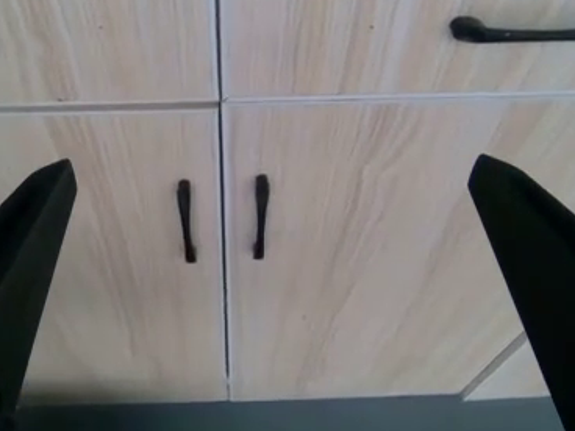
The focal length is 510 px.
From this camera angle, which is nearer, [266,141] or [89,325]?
[266,141]

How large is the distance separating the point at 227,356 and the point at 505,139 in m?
0.632

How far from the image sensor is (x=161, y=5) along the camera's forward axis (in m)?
0.321

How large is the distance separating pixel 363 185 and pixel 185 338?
45.8cm

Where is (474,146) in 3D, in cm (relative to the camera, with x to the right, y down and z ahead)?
(17.8, -6.7, 51.0)

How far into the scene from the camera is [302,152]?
0.473m

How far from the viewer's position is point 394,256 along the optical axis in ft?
2.233

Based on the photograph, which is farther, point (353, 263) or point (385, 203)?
point (353, 263)

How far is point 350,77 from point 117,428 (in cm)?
102.3

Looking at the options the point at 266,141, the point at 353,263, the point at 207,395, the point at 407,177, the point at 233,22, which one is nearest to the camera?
the point at 233,22

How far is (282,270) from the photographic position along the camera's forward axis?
0.669 m

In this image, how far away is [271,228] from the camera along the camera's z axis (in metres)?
0.577

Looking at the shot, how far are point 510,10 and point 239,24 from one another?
193 millimetres

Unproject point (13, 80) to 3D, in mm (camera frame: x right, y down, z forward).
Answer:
(-200, -99, 354)

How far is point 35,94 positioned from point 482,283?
0.667 metres

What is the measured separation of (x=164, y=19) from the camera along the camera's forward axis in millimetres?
330

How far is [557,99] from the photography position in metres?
0.473

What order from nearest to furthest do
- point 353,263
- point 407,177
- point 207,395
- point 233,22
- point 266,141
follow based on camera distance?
point 233,22
point 266,141
point 407,177
point 353,263
point 207,395

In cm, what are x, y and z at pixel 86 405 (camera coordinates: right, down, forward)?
(-45.9, 43.4, 114.8)

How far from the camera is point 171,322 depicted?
786 mm

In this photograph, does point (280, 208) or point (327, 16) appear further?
point (280, 208)

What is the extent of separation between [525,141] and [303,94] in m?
0.243

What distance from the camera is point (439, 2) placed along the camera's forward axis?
358mm
